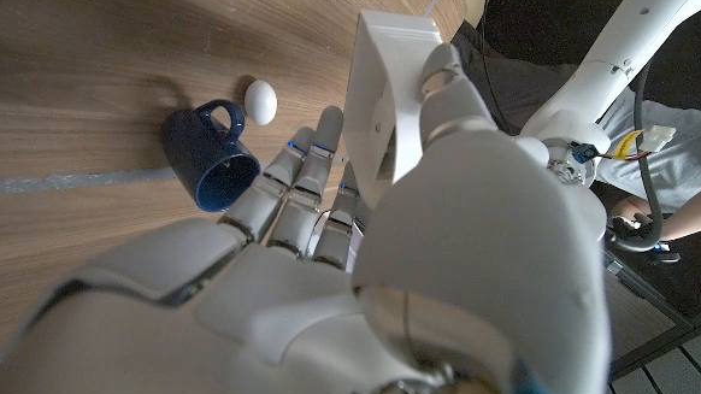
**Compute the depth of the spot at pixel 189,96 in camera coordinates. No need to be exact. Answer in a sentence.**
From the lens, the spot at pixel 189,96 is about 334mm away.

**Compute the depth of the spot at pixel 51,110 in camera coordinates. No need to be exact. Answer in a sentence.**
From the lens, the spot at pixel 51,110 is about 247mm away.

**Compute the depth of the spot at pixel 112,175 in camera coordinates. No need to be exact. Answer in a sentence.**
From the lens, the spot at pixel 112,175 is about 323mm away.

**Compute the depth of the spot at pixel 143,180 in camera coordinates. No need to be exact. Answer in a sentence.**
From the lens, the spot at pixel 143,180 is about 356mm away.

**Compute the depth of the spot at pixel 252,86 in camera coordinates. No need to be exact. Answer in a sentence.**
From the lens, the spot at pixel 252,86 is about 376mm away.

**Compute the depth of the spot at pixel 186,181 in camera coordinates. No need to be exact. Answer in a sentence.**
From the lens, the spot at pixel 186,181 is about 299mm away.

